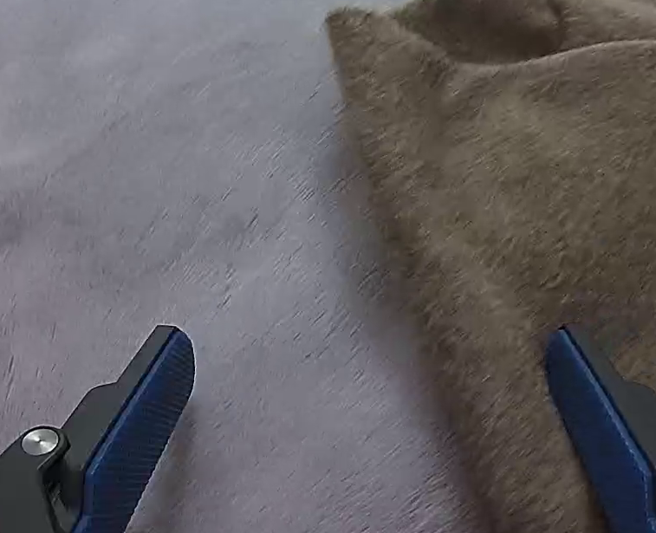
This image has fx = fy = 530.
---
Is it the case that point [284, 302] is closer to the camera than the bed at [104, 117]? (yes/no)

Yes

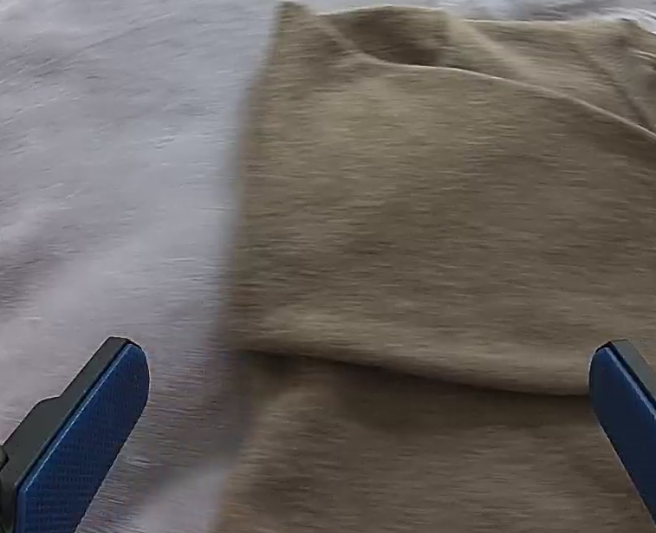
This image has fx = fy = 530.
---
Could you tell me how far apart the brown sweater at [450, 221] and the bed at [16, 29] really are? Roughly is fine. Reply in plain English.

That's roughly 9 inches.

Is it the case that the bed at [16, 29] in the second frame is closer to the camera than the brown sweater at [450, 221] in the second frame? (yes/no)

No

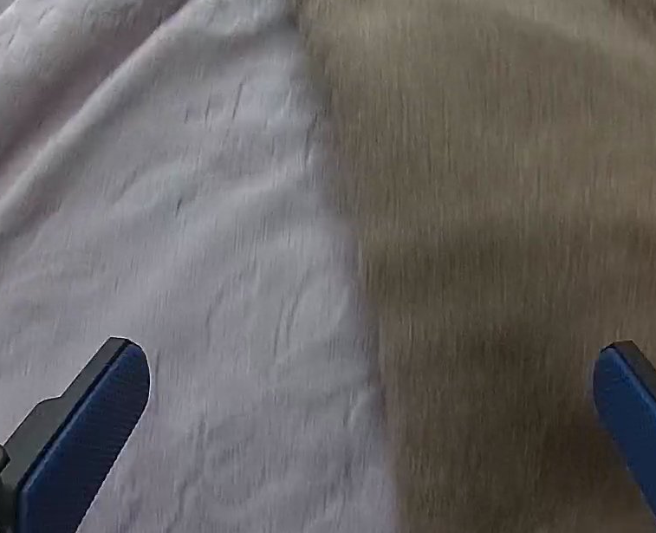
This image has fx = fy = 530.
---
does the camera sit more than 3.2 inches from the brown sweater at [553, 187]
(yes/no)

Yes

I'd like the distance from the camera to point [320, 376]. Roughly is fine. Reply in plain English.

Somewhere near 6 inches.

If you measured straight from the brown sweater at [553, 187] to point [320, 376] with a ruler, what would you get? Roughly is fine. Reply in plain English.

Somewhere around 3 inches.

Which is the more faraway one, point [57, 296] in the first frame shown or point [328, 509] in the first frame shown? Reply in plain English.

Point [57, 296] in the first frame shown is the more distant one.

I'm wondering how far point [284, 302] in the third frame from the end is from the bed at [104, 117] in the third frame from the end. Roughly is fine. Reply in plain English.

Roughly 3 inches.

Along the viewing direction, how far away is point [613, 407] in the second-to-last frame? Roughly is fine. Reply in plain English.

Roughly 4 inches.

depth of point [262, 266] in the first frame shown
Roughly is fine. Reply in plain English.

It's roughly 5 inches from the lens.

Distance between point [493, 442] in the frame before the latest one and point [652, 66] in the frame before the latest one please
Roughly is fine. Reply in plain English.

Approximately 8 inches.

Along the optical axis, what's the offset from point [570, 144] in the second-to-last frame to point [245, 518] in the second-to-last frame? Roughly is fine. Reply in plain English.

About -3 inches.

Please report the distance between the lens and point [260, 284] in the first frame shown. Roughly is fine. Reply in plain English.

Close to 5 inches.

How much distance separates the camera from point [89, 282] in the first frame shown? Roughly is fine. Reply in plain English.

Approximately 5 inches.

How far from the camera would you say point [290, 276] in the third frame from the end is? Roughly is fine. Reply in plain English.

About 5 inches.

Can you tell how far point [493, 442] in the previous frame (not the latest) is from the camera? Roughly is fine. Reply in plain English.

I'd estimate 6 inches.

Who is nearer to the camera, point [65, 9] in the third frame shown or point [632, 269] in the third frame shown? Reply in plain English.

It's point [632, 269] in the third frame shown.

